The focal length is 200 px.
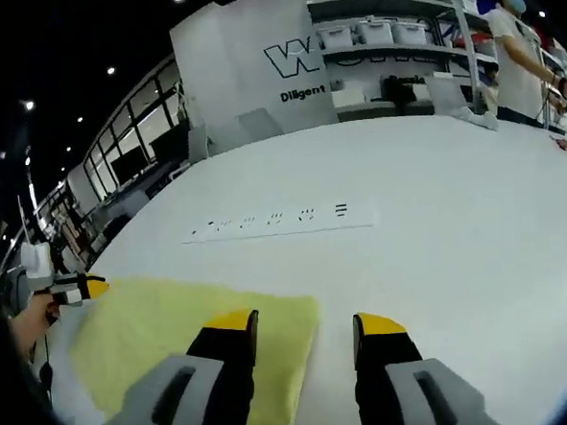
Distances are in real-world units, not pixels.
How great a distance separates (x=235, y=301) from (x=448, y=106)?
1867 mm

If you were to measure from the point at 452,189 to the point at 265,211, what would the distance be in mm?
262

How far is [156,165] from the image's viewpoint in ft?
7.41

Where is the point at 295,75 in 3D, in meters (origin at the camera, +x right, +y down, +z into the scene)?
(0.096, -1.581, 1.936)

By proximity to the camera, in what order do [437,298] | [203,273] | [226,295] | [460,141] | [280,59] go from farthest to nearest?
[280,59] → [460,141] → [203,273] → [226,295] → [437,298]

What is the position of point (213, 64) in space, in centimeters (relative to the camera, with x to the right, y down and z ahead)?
(-87.5, -176.2, 183.5)

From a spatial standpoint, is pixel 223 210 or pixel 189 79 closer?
pixel 223 210

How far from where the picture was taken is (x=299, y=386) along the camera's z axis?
89 millimetres

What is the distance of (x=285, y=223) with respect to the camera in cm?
24.9

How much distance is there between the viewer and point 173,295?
192mm

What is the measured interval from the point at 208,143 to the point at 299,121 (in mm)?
1124

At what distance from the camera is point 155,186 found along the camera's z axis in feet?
5.96

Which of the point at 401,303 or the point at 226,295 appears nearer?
the point at 401,303

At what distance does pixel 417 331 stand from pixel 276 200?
0.822 feet

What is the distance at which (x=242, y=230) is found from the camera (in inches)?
10.46

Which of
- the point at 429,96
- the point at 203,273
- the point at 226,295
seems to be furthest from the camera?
the point at 429,96

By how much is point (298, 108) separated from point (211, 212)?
219.3 cm

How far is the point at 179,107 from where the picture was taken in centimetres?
196.5

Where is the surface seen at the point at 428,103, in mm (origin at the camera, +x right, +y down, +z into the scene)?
(1244, -998, 1250)

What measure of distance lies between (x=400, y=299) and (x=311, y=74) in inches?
95.35

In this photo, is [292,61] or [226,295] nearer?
[226,295]

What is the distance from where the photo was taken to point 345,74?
5.878 feet

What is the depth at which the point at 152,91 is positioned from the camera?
259.4 centimetres
